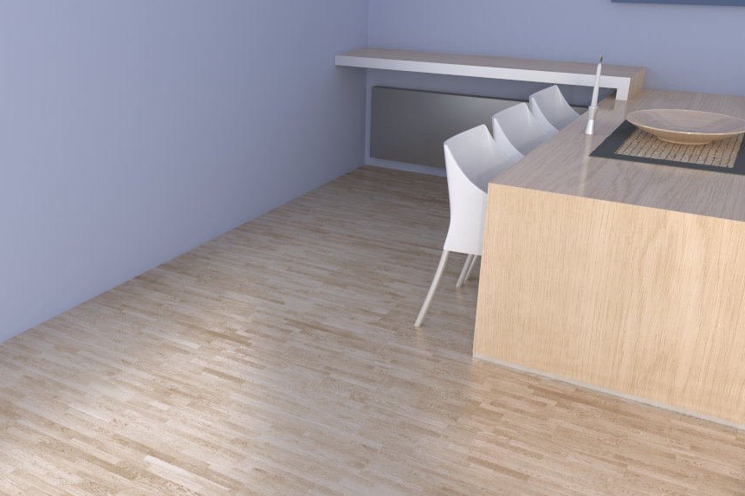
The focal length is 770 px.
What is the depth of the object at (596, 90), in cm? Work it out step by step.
Edges: (601, 55), (590, 134)
Real size: about 35.7 cm
Size in the image = sqrt((601 - 590)^2 + (134 - 55)^2) = 80 px
Depth = focal length * real size / size in the image = 770 * 35.7 / 80 = 343.6 cm
